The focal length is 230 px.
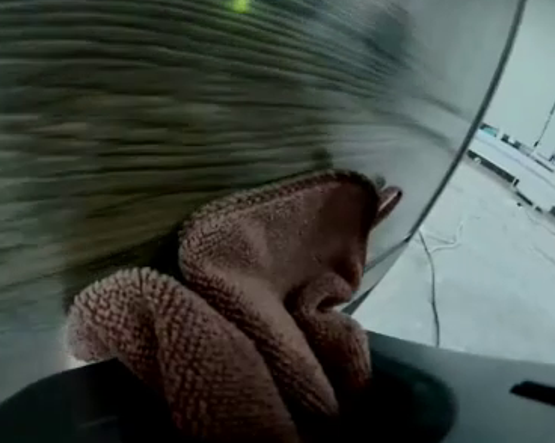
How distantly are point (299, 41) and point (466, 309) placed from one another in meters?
0.67

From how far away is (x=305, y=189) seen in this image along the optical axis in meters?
0.10

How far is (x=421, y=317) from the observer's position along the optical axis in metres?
0.42

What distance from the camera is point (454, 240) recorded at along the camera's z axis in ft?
2.25

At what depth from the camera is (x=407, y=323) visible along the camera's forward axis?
40.6cm

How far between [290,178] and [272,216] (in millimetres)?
20

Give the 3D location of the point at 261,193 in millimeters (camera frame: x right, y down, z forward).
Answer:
(-7, -12, 98)

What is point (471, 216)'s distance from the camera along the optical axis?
901 mm

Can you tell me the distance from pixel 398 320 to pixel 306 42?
19.49 inches

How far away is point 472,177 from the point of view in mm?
1587

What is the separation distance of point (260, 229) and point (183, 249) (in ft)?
0.11

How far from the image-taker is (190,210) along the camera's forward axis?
8.7cm

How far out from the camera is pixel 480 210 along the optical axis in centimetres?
99.4

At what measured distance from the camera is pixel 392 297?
45.3cm

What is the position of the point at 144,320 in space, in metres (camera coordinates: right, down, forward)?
(-0.043, 0.032, 0.065)

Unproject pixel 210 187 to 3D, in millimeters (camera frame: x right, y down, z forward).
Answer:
(-26, -13, 86)

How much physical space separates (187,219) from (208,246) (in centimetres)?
1.4

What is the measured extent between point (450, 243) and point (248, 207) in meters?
0.83
